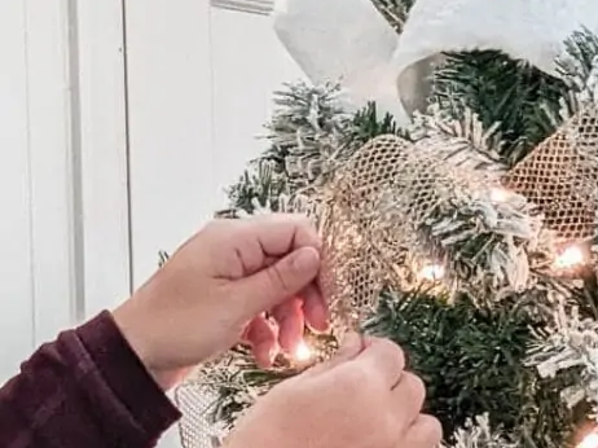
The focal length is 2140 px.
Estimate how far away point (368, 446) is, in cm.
125.8
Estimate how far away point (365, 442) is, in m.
1.26
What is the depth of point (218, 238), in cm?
142.2
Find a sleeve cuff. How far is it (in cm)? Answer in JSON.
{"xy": [127, 376], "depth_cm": 146.2}
